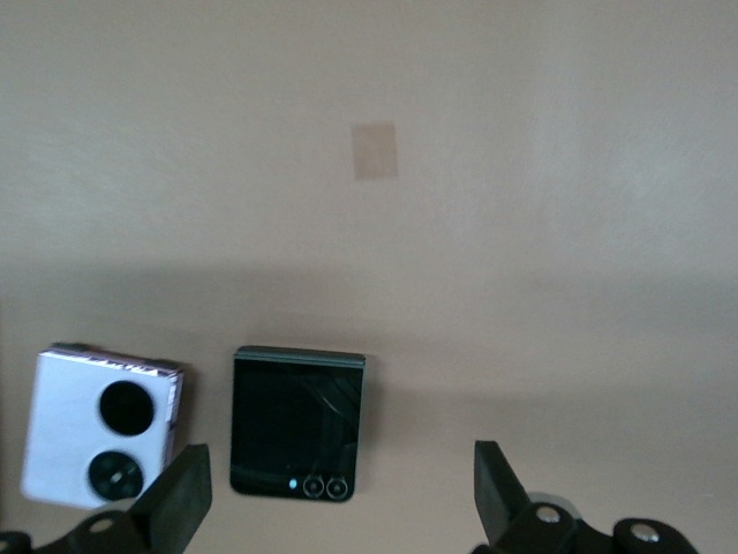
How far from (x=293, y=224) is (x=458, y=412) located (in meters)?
0.14

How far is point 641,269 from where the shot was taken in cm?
25.1

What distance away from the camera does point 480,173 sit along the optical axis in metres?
0.25

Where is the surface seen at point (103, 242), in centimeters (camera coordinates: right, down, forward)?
(-15.1, -2.2, 24.9)

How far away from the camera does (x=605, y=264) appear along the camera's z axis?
25.1 centimetres

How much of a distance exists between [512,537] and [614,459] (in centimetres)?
20.7

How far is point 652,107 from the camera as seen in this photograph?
24.2 centimetres

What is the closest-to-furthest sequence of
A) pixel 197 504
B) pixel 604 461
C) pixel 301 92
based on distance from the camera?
pixel 197 504 → pixel 301 92 → pixel 604 461

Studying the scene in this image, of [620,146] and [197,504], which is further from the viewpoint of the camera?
[620,146]

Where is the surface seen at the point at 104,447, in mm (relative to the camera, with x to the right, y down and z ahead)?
(-150, 92, 247)

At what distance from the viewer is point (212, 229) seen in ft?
0.82

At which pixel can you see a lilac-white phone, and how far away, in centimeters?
(102, 428), 24.6 centimeters

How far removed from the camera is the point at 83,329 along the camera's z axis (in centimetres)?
25.5

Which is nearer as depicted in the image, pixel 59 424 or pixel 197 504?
pixel 197 504

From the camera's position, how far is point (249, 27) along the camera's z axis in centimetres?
23.7

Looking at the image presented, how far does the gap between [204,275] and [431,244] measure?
0.13 metres

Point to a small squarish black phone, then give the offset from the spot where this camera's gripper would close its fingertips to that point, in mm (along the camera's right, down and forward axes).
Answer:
(298, 421), offset (-30, 14, 80)

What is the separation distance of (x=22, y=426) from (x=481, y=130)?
316mm

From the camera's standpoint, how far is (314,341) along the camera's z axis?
25.5 centimetres
